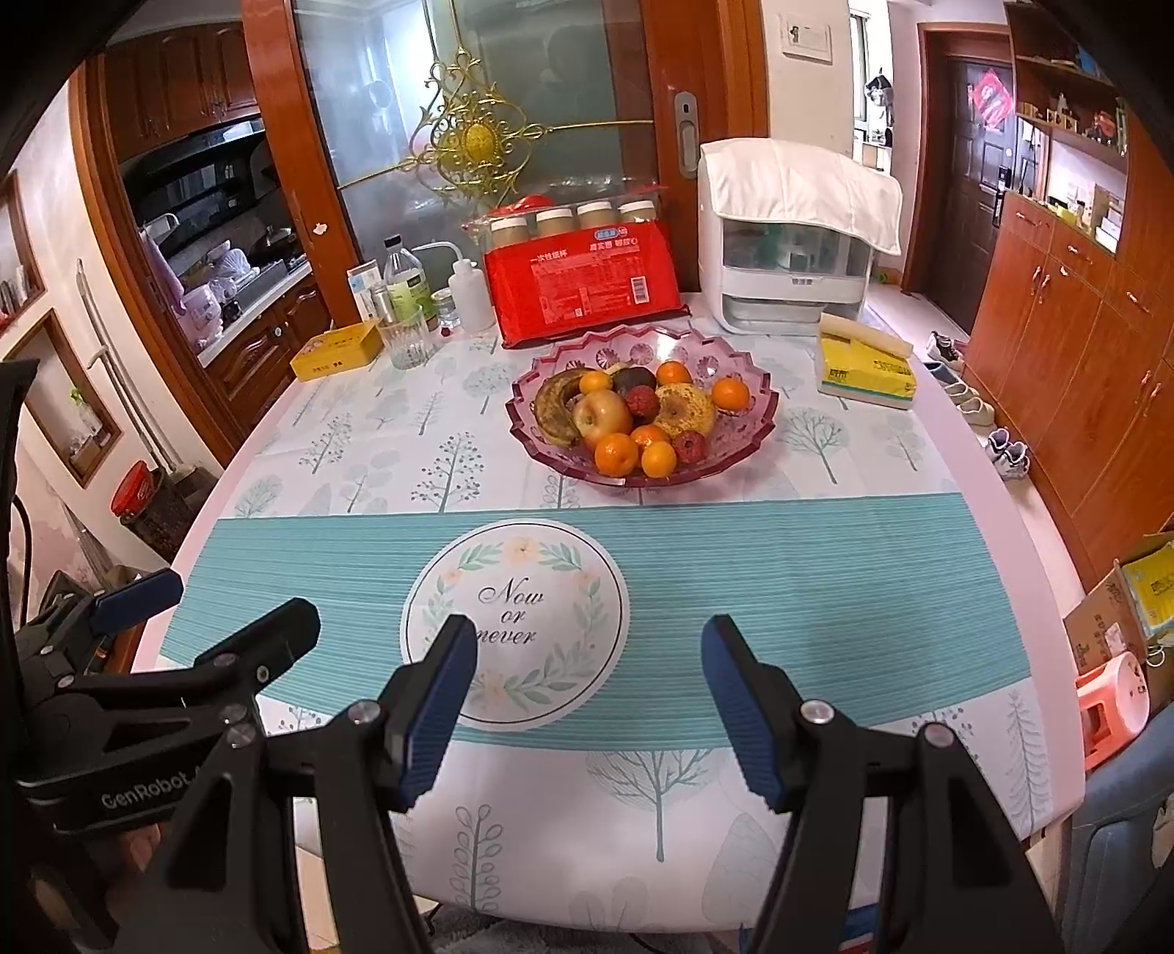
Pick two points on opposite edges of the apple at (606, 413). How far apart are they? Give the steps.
True size ≈ 5.3 cm
Opposite edges: (577, 428), (625, 404)
Size in the image = √((625 − 577)² + (428 − 404)²) = 54 px
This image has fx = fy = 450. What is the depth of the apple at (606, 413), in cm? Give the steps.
Depth = focal length × true size ÷ size in the image = 450 × 5.3 ÷ 54 = 44.2 cm
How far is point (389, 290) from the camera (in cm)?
68.0
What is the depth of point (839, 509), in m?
0.399
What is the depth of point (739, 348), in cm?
59.9
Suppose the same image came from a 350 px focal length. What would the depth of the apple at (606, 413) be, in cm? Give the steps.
Depth = focal length × true size ÷ size in the image = 350 × 5.3 ÷ 54 = 34.4 cm
